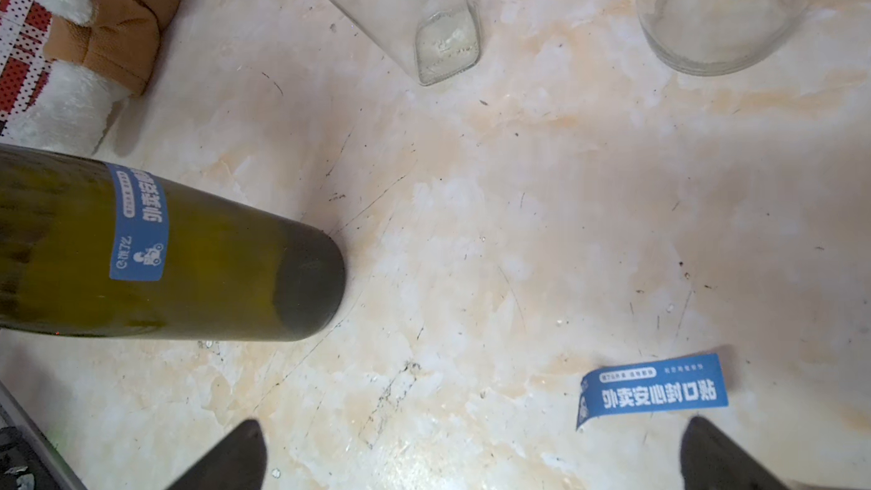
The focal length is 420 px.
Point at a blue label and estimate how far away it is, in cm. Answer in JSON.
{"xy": [138, 223], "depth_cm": 18.9}
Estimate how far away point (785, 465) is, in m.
0.172
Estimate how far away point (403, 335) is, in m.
0.267
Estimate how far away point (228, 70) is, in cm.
43.9
